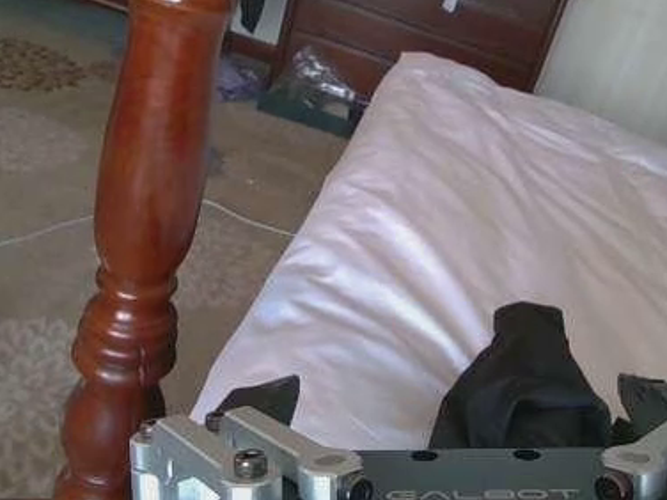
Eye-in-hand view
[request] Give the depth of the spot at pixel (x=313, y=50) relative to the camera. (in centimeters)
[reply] About 315.3 centimeters.
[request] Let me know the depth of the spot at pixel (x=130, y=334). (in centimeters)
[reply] About 73.5 centimeters.
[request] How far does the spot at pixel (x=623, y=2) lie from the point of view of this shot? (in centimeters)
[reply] About 326.6 centimeters.
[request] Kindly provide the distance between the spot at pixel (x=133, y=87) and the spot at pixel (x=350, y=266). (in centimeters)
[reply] About 25.3 centimeters.
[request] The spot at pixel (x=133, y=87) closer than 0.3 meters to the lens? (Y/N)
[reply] N.
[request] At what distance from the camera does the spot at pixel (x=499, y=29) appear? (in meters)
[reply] About 2.970 meters.
